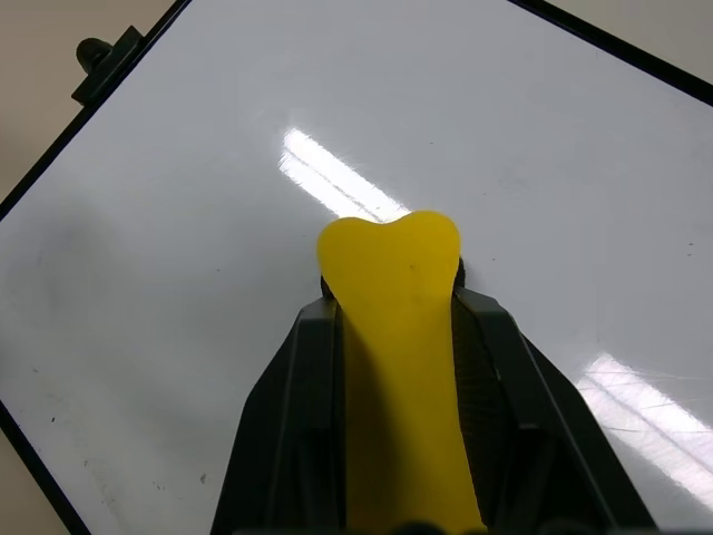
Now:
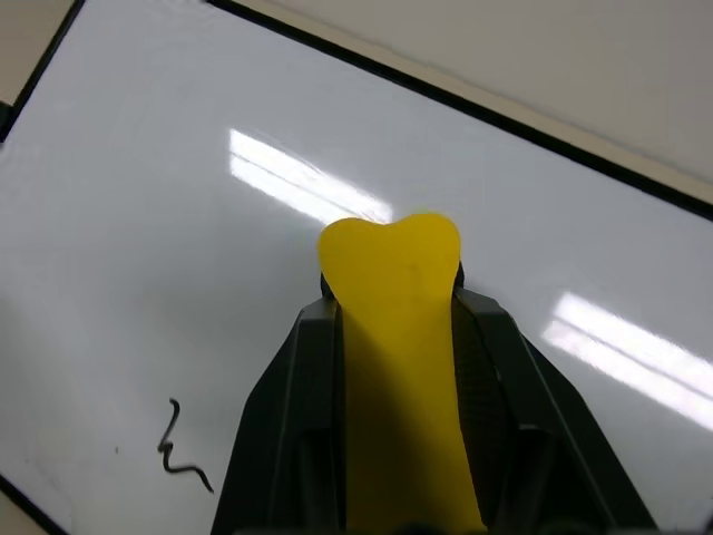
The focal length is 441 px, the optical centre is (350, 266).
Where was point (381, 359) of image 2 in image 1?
moved
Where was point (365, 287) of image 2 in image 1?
moved
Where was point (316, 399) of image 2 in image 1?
on the gripper
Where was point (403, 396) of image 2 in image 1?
moved
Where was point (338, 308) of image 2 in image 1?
on the gripper
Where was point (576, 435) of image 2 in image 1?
on the gripper
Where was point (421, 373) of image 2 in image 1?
moved
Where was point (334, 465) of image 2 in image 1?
on the gripper
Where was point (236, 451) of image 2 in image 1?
on the gripper
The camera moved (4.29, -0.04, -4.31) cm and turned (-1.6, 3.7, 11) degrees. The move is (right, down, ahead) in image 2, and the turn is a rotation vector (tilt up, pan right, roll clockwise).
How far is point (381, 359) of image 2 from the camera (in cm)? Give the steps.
In image 1: it moved, so can't triangulate
Estimated depth: about 9.1 cm
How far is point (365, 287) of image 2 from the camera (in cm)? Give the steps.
In image 1: it moved, so can't triangulate
Estimated depth: about 9.5 cm
